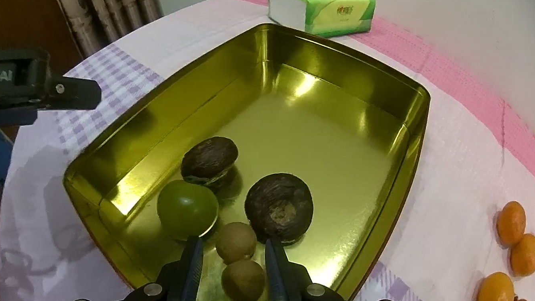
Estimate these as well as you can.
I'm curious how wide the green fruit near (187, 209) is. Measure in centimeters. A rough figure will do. approximately 4 centimeters
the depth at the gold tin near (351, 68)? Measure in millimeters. approximately 188 millimeters
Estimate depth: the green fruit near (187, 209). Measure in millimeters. approximately 135 millimeters
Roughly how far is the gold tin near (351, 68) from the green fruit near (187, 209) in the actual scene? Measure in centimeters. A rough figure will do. approximately 18 centimeters
